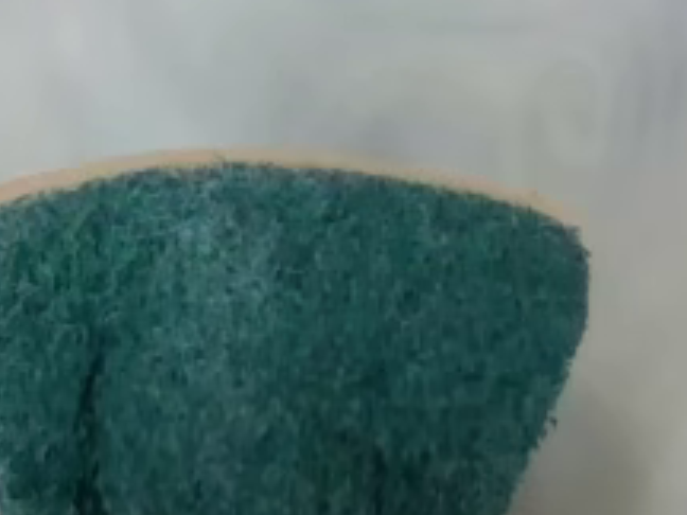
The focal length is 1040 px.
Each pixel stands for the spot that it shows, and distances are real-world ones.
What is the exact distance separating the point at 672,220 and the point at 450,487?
0.108 meters

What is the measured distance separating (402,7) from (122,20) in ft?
0.145

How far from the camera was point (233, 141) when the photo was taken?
16.3 cm

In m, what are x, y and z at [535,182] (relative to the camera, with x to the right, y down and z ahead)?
(0.031, -0.012, 0.173)

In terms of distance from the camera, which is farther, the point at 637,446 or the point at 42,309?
the point at 637,446

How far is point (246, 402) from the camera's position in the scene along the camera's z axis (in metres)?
0.079

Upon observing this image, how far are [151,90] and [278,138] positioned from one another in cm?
2.1

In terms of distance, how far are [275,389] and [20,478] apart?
2.2 cm

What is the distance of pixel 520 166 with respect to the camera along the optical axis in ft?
0.567

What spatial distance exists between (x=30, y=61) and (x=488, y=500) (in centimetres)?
10.5

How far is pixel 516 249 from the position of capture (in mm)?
84

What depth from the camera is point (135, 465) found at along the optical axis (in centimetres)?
7.9

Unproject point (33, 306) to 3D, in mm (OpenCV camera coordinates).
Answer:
(-24, 4, 79)

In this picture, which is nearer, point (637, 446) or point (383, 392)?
point (383, 392)

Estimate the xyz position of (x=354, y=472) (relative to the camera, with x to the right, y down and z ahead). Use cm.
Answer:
(0.1, 1.7, 8.1)

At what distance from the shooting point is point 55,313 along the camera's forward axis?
79mm

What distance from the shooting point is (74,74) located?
0.158 metres

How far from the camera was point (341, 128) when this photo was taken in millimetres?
167

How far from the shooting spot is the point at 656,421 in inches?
6.98

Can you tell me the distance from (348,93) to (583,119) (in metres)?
0.040
